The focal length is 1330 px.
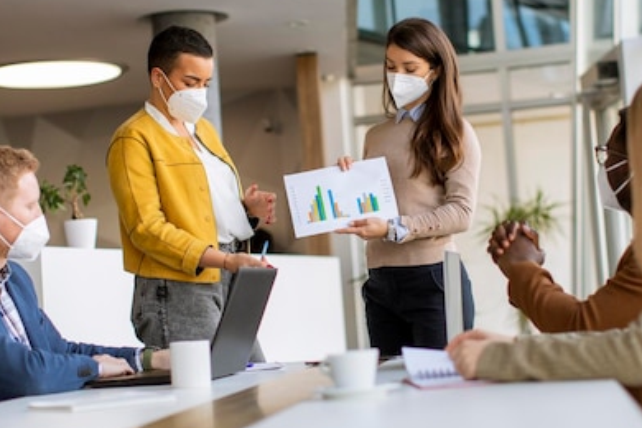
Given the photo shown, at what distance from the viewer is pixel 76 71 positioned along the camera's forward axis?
462 inches

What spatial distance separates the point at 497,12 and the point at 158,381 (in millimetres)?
10436

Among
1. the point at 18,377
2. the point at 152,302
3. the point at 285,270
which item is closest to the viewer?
the point at 18,377

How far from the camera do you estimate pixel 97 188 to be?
14453 millimetres

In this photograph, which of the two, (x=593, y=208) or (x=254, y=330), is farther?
(x=593, y=208)

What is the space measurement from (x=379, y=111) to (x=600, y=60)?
3.63 meters

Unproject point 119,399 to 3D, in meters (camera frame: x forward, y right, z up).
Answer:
(2.39, -0.36, -0.33)

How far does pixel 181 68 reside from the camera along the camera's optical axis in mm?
3752

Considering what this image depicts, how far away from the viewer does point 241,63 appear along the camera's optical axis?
12.3m

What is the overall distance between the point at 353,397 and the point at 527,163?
35.5ft

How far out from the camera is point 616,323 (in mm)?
2460

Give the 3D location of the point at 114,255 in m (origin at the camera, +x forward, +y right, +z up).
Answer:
(6.57, -1.01, -0.21)

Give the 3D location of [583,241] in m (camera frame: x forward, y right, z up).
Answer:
(12.00, 2.39, -0.25)

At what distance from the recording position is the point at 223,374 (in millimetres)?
2875

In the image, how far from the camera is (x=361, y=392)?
2.06m

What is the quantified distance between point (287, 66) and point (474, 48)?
182 centimetres

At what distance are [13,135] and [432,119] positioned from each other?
11.4m

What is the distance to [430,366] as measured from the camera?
2.28 meters

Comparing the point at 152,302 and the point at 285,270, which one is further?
the point at 285,270

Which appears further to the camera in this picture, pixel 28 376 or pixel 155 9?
pixel 155 9

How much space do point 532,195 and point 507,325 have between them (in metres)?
1.26

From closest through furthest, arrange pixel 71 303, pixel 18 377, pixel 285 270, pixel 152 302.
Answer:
pixel 18 377, pixel 152 302, pixel 71 303, pixel 285 270

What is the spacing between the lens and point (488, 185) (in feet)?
41.9
